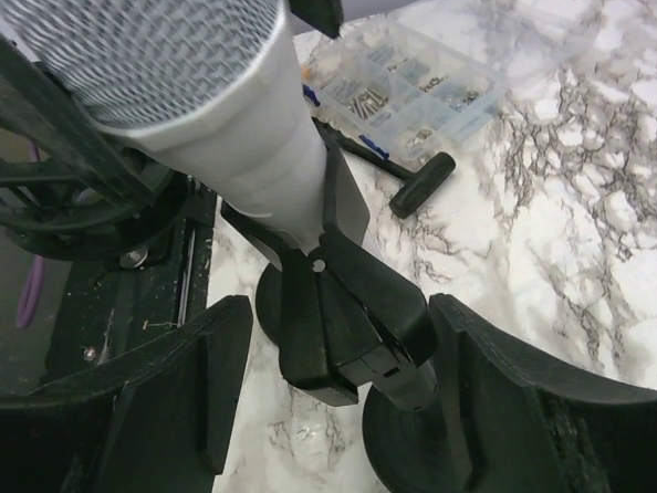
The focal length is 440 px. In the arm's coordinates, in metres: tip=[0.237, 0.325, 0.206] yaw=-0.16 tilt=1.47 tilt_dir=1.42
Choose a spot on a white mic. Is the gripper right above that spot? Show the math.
White mic: at (180, 69)
Where the gripper would land: (339, 305)
Offset right in the picture ≈ -0.007 m
Offset up in the picture ≈ -0.002 m
Picture right, in the arm's axes = (cos(yaw), sin(yaw)) = (cos(-0.16), sin(-0.16)) = (0.987, -0.159)
Picture up, in the arm's axes = (-sin(yaw), cos(yaw)) = (0.159, 0.987)
Move = offset right × picture right + offset up × picture up = -0.007 × (0.987, -0.159) + (-0.002) × (0.159, 0.987) = (-0.007, -0.001) m
New position = tip + move = (0.237, 0.325) + (-0.007, -0.001) = (0.230, 0.324) m
Length of the move = √((-0.007)² + (-0.001)²) = 0.007 m
Lined up (within 0.02 m)? 0.007 < 0.02, so yes
